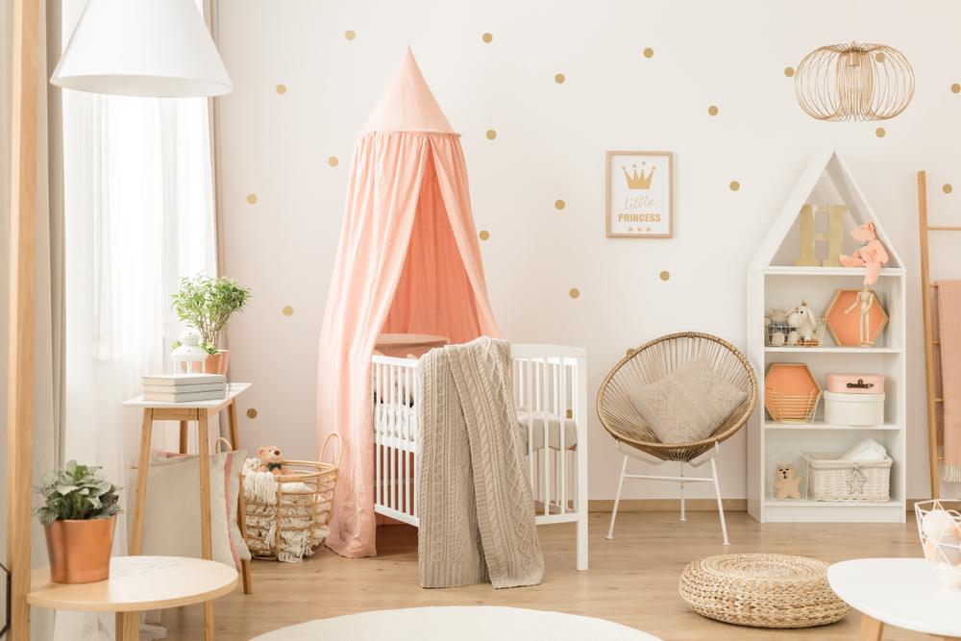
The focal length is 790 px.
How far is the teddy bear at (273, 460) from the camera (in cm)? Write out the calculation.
Endpoints: (259, 470), (291, 470)
Real size ≈ 12.7 cm
Size in pixels = 291 - 259 = 32 px
Depth = focal length * real size / size in pixels = 790 * 12.7 / 32 = 313.5 cm
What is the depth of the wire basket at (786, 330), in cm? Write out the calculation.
Endpoints: (765, 330), (825, 332)
Real size ≈ 28.2 cm
Size in pixels = sqrt((825 - 765)^2 + (332 - 330)^2) = 60 px
Depth = focal length * real size / size in pixels = 790 * 28.2 / 60 = 371.3 cm
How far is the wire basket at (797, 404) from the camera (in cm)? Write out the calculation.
Endpoints: (766, 393), (822, 394)
Real size ≈ 26.4 cm
Size in pixels = sqrt((822 - 766)^2 + (394 - 393)^2) = 56 px
Depth = focal length * real size / size in pixels = 790 * 26.4 / 56 = 372.4 cm
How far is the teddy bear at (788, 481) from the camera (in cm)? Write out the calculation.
Endpoints: (787, 463), (787, 498)
Real size ≈ 15.9 cm
Size in pixels = 498 - 463 = 35 px
Depth = focal length * real size / size in pixels = 790 * 15.9 / 35 = 358.9 cm
